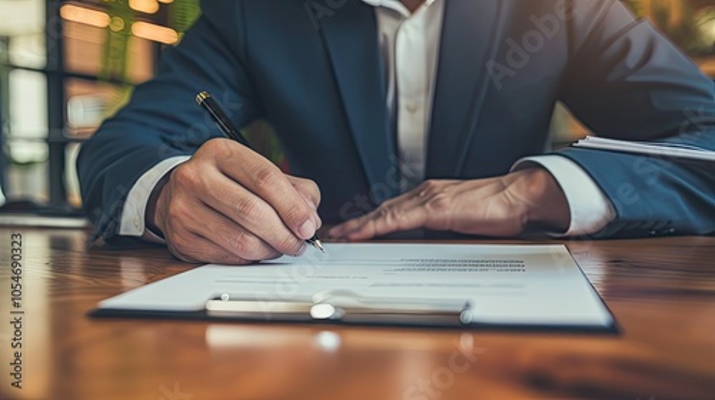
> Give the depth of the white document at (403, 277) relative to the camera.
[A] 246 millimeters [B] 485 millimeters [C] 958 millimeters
B
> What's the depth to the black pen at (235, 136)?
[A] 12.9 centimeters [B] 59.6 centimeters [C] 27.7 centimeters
B
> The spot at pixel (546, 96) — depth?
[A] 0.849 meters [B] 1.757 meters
A
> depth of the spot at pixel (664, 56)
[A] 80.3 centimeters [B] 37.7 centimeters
A
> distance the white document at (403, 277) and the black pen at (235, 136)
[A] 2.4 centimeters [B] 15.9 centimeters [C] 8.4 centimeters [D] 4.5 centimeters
B
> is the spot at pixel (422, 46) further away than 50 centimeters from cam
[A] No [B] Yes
B
